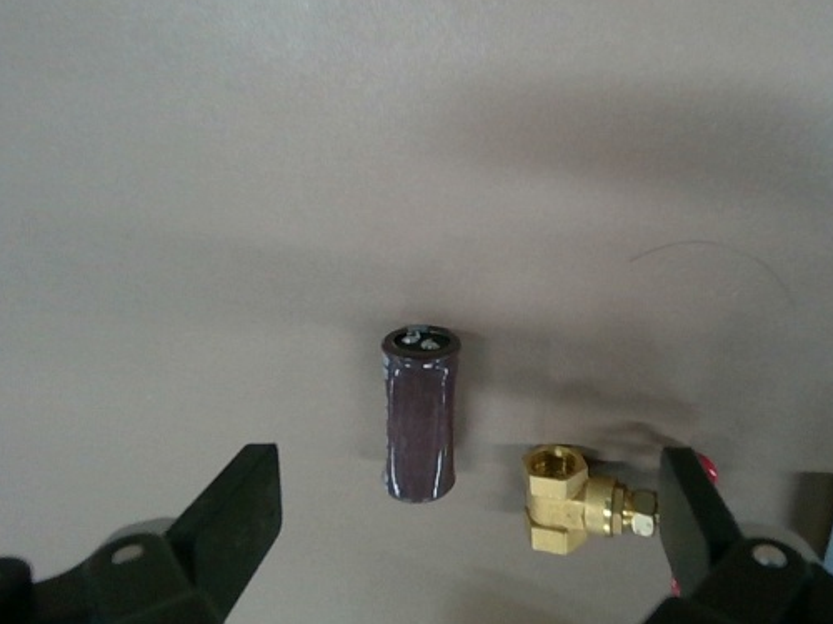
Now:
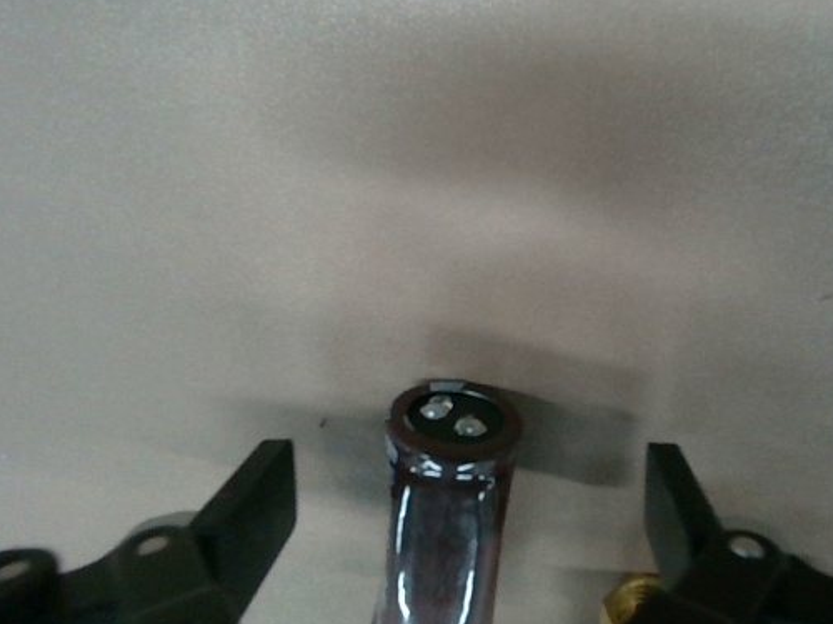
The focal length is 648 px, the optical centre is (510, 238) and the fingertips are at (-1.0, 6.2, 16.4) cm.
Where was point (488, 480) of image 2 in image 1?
[443, 370]
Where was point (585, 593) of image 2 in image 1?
[514, 460]
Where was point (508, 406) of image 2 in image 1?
[452, 335]
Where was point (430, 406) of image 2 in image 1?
[407, 337]
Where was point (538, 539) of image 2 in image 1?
[482, 425]
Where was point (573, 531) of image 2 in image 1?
[502, 418]
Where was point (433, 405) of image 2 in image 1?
[409, 337]
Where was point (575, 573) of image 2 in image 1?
[507, 447]
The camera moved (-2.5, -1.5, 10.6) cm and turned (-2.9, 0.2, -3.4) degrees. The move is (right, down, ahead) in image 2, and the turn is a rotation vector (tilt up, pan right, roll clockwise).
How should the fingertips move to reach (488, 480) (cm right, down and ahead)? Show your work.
Same point in image 1: (443, 370)
Lens distortion: small
With the camera's turn undone = (443, 370) rotated by (2.9, -0.2, 3.4) degrees = (435, 332)
Parallax in y = 332 − 480 = -148 px
Pixels from centre = 332 − 238 = 94 px
Depth = (focal length × move down − pixels from centre × move ahead) / parallax = (648 × (-1.5) − 94 × 10.6) / (-148) = (-972 − 996.4) / (-148) = -1968.4 / (-148) = 13.3 cm
Right of the camera = (x − centre x) × depth / focal length = (488 − 510) × 13.3 / 648 = -0.5 cm
Down from the camera = (y − centre y) × depth / focal length = (480 − 238) × 13.3 / 648 = 5.0 cm
Offset = (right, down, depth) − fingertips = (-0.5, 5.0, 13.3) − (-1.0, 6.2, 16.4) = (0.5, -1.2, -3.1) cm
Would closing now pinch that exact spot? maybe
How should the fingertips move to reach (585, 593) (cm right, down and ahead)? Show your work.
Same point in image 1: (514, 460)
Lens distortion: small
With the camera's turn undone = (514, 460) rotated by (2.9, -0.2, 3.4) degrees = (500, 424)
Parallax in y = 424 − 593 = -169 px
Pixels from centre = 424 − 238 = 186 px
Depth = (focal length × move down − pixels from centre × move ahead) / parallax = (648 × (-1.5) − 186 × 10.6) / (-169) = (-972 − 1971.6) / (-169) = -2943.6 / (-169) = 17.4 cm
Right of the camera = (x − centre x) × depth / focal length = (585 − 510) × 17.4 / 648 = 2.0 cm
Down from the camera = (y − centre y) × depth / focal length = (593 − 238) × 17.4 / 648 = 9.5 cm
Offset = (right, down, depth) − fingertips = (2.0, 9.5, 17.4) − (-1.0, 6.2, 16.4) = (3.0, 3.3, 1.0) cm
Would closing now pinch that exact spot? no
